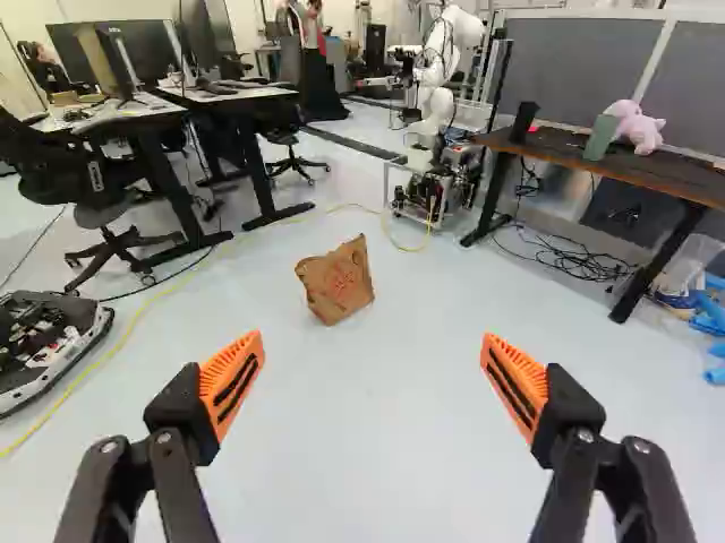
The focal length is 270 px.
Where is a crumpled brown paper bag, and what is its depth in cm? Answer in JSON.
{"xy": [339, 284], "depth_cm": 125.6}
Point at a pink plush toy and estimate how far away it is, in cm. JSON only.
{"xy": [639, 127], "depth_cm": 119.7}
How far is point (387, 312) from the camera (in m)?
1.344
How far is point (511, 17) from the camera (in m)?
1.533
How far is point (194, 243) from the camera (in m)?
1.695
